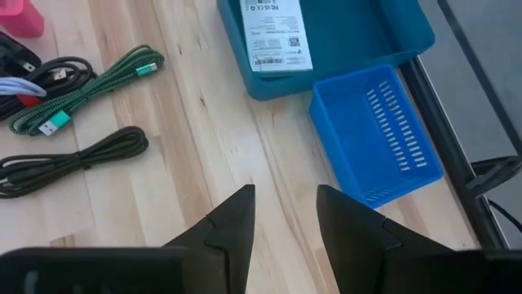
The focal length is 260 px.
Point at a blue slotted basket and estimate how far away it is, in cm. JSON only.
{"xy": [383, 135], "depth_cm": 36.0}
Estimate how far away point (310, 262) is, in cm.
31.1
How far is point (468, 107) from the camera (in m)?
1.530
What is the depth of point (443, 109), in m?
0.379
